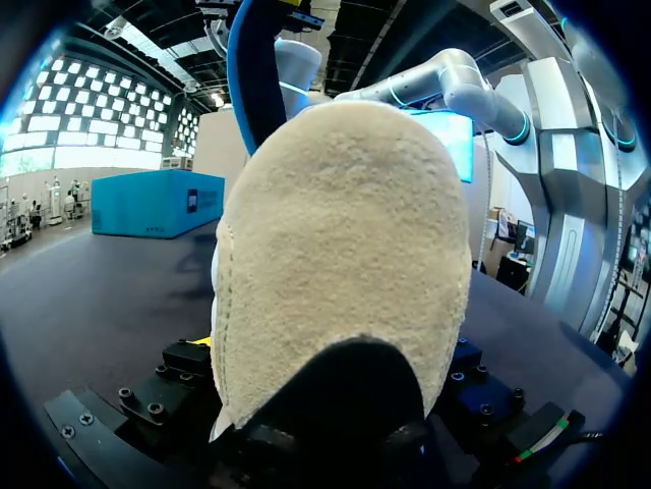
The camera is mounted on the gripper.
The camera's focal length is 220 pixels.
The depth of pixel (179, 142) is 15.2 ft.
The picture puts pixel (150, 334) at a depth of 0.4 ft.
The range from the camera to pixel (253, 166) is 0.2 ft.
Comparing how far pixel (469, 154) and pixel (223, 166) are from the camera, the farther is pixel (223, 166).
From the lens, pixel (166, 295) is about 0.6 ft away.
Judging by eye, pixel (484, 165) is 6.8 ft from the camera.
